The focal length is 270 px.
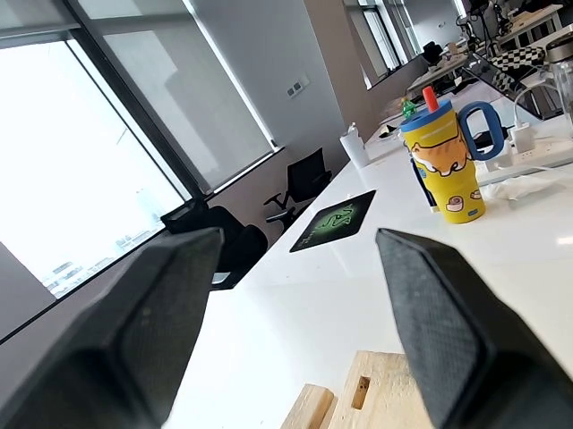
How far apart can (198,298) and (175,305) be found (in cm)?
1.1

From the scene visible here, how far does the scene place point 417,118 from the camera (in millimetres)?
420

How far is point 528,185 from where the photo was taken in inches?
17.46

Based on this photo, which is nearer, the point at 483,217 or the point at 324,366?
the point at 324,366

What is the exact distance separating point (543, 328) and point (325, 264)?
370 millimetres

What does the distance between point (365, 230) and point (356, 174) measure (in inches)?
17.72

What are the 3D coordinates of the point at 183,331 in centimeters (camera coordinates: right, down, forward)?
(-3.0, 2.8, 7.4)

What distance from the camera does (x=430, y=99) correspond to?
16.32 inches

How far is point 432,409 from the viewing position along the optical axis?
2.58 inches

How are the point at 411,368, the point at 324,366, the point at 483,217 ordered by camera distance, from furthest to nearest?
1. the point at 483,217
2. the point at 324,366
3. the point at 411,368

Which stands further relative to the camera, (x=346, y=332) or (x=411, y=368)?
(x=346, y=332)

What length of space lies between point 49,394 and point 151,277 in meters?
0.027

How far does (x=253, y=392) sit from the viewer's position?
38.8 centimetres

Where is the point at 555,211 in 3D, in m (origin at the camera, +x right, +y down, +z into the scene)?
(0.359, -0.022, 0.368)

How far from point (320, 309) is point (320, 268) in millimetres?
132

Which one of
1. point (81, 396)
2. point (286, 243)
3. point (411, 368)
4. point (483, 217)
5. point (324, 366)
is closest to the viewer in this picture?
point (81, 396)

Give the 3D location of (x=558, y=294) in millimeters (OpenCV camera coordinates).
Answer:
(270, 68, 273)

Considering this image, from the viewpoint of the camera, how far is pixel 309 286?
548 mm

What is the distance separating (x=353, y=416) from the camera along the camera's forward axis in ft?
0.860

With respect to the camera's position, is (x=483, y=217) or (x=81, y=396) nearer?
(x=81, y=396)

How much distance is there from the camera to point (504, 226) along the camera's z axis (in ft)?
1.310

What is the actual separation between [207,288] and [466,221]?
48.5cm

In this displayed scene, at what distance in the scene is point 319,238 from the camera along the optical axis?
72.1 cm
